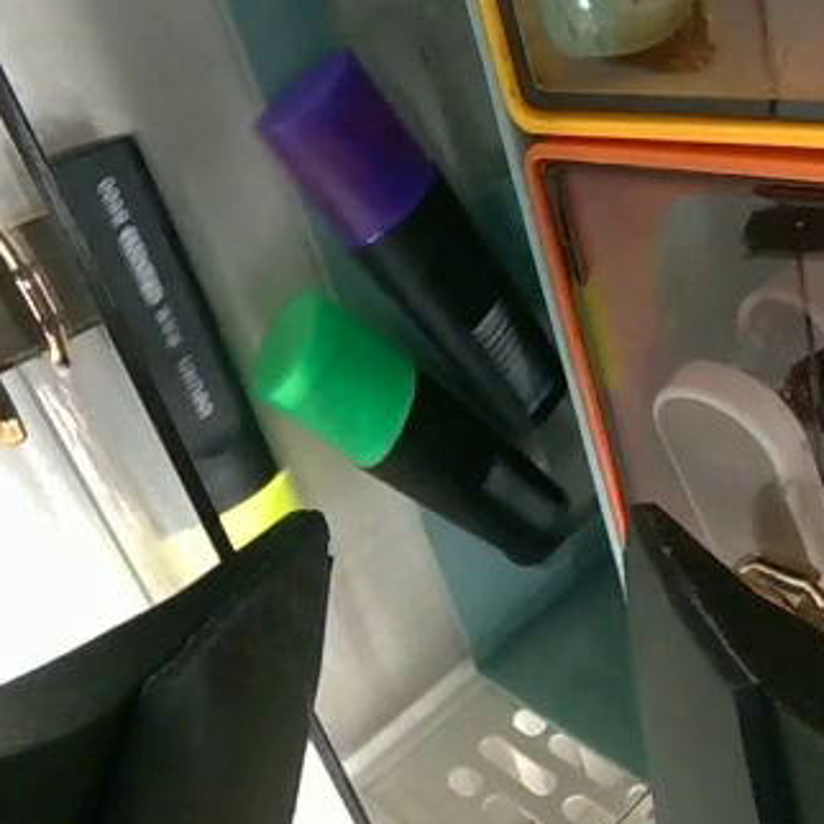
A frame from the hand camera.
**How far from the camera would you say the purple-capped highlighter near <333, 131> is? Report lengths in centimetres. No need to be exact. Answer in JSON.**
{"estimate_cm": 20}

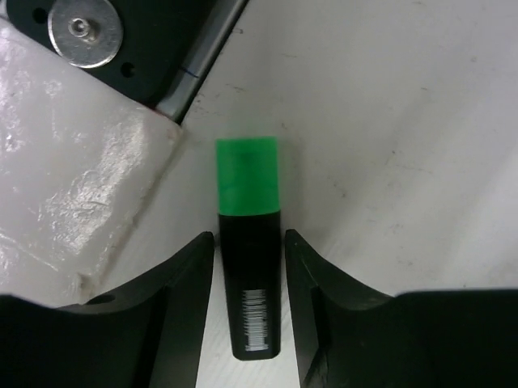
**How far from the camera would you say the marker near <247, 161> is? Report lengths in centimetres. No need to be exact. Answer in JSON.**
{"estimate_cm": 13}

